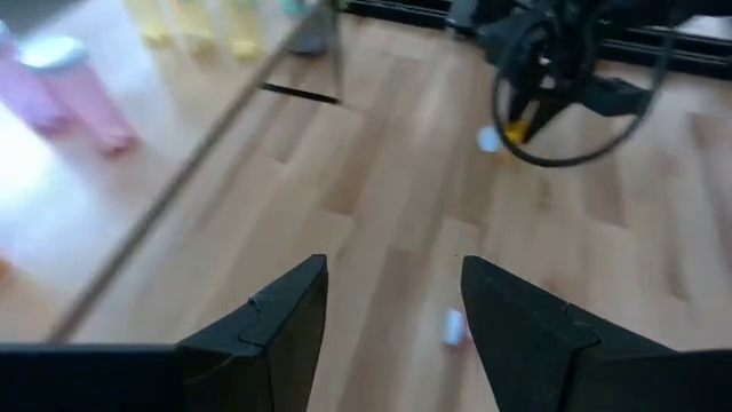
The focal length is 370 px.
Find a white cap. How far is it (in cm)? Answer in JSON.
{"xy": [54, 55], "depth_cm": 17.2}
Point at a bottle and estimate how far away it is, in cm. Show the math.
Pixel: (245, 34)
Opposite edges: (226, 30), (260, 26)
Apparent size = √((260 - 226)² + (30 - 26)²) = 34 px
Real size ≈ 2.4 cm
Distance = focal length × real size / apparent size = 370 × 2.4 / 34 = 26.1 cm
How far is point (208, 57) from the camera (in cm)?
27.6
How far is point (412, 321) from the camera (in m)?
0.312
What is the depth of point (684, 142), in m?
0.441
